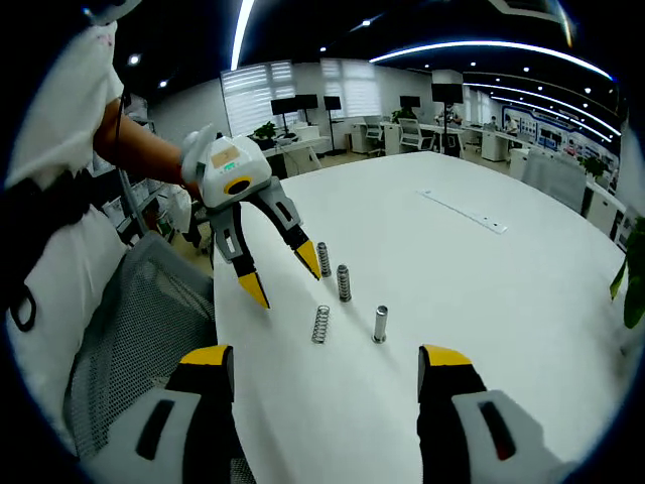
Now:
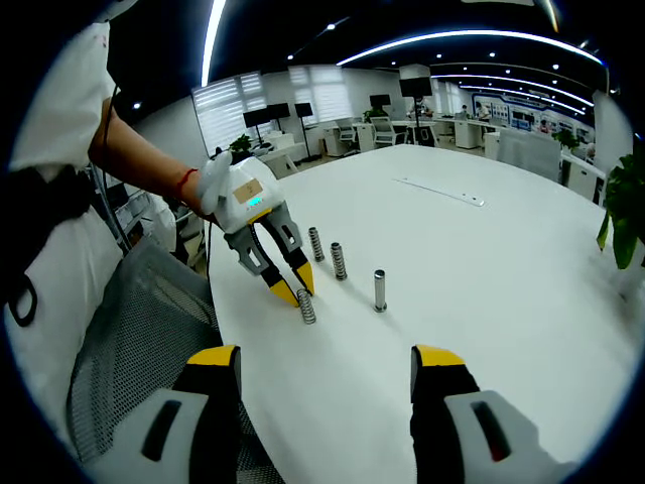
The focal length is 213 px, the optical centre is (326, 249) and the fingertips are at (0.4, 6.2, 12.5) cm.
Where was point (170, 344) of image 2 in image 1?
[167, 342]
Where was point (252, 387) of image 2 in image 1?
[247, 403]
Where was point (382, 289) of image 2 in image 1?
[383, 324]
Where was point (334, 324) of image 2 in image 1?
[331, 346]
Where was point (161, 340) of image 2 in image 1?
[158, 338]
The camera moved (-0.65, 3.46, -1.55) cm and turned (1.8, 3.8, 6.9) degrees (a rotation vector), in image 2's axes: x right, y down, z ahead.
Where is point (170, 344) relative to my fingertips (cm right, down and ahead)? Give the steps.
Match in image 1: (167, 342)
Lens distortion: too large to triangulate
Depth ≈ 21.3 cm
Right of the camera ≈ -21.5 cm
Down from the camera ≈ 13.1 cm
Offset = (right, down, depth) − fingertips = (-21.5, 13.1, 21.3) − (0.4, 6.2, 12.5) = (-21.9, 6.9, 8.8) cm
Is that point where the fingertips would close? no
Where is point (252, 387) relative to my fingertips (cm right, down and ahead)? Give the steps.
Match in image 1: (247, 403)
Lens distortion: too large to triangulate
Depth ≈ 18.9 cm
Right of the camera ≈ -8.2 cm
Down from the camera ≈ 15.3 cm
Offset = (right, down, depth) − fingertips = (-8.2, 15.3, 18.9) − (0.4, 6.2, 12.5) = (-8.6, 9.1, 6.4) cm
Is that point where the fingertips would close? no
